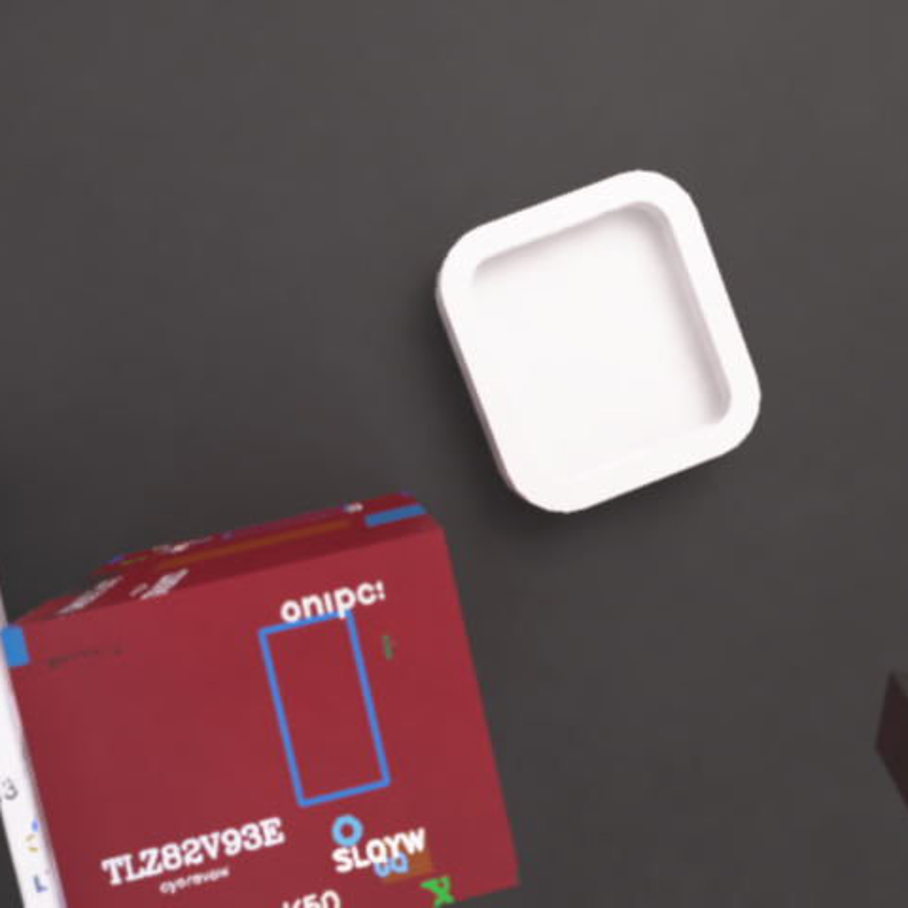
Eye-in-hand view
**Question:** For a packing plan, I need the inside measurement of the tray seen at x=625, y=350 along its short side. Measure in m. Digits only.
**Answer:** 0.062

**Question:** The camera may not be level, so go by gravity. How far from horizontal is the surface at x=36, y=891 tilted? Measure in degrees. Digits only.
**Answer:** 18

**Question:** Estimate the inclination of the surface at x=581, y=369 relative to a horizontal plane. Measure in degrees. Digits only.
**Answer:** 0

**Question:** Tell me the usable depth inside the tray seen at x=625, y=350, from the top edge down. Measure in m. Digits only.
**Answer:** 0.010

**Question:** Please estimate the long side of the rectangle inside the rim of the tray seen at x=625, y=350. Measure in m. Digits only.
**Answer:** 0.070

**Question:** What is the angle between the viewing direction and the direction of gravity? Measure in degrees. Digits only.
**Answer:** 6

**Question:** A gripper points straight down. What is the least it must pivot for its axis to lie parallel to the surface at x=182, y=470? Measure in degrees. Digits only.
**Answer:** 90

